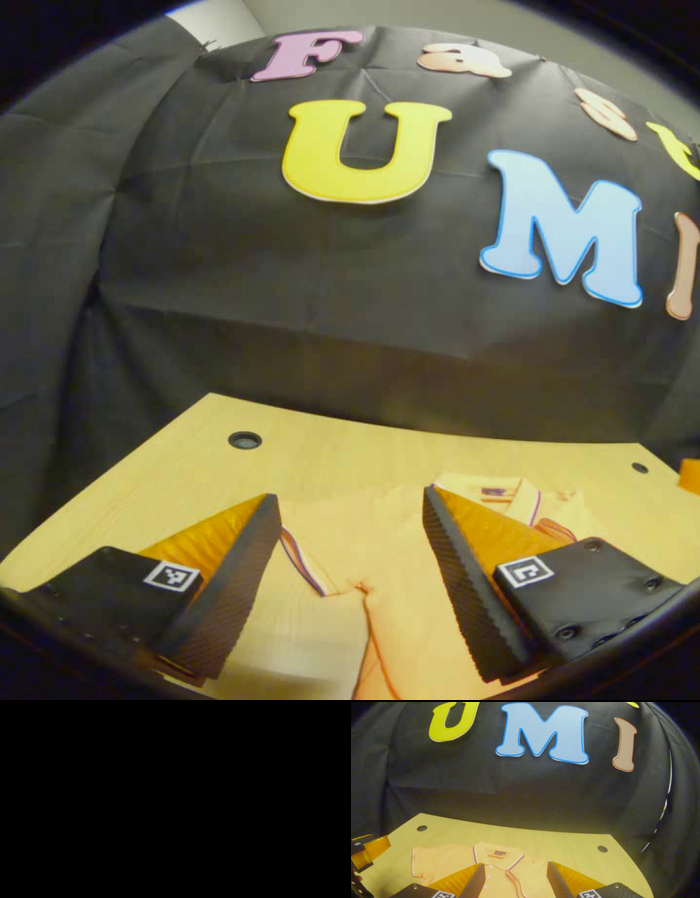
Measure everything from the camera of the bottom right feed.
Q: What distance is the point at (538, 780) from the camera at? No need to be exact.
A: 492 millimetres.
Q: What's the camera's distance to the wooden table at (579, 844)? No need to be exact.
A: 489 millimetres.
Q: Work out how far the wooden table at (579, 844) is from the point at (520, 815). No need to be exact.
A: 294 millimetres.
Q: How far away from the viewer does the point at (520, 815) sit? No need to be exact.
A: 554 millimetres.
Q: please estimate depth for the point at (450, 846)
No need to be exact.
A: 357 millimetres.
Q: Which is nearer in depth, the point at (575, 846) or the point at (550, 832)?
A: The point at (575, 846).
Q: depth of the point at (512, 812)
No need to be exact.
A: 548 millimetres.
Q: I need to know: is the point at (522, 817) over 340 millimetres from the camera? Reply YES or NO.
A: YES.
